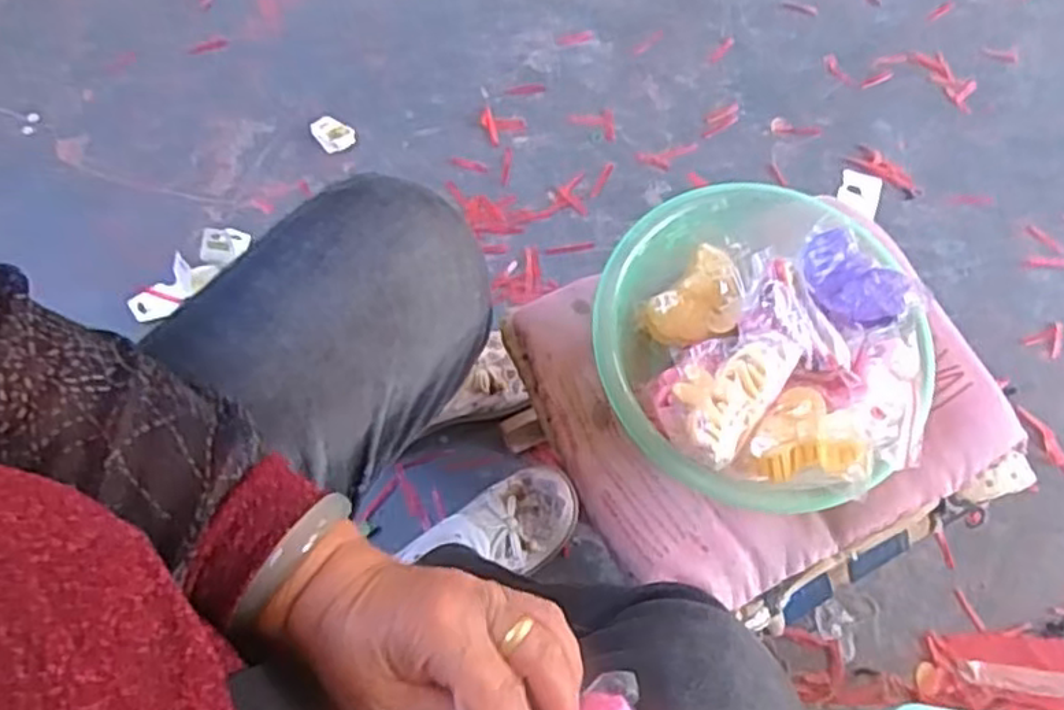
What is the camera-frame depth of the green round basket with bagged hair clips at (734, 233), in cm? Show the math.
Edges: (591, 343), (933, 343)
Actual size parallel to the image plane ≈ 24.1 cm
Apparent size = 933 - 591 = 342 px
Focal length ≈ 820 px
Depth = focal length × actual size / apparent size = 820 × 24.1 / 342 = 57.8 cm
